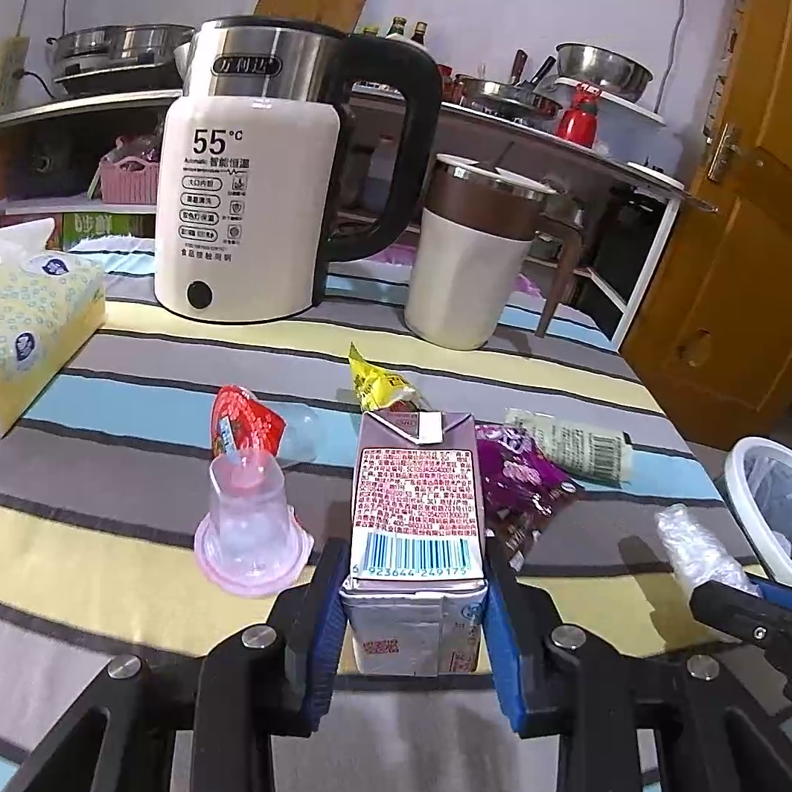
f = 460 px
How wide must the gripper open to fit around the pink-lidded box seen at (x=414, y=589) (cm)? Answer: 3.2 centimeters
What depth does the camera see the barcode seen at (x=390, y=555) at (cm)? Answer: 10.7 centimeters
How far is the pink-lidded box seen at (x=414, y=589) from where the picture was taken (cm)? Answer: 10.0 centimeters
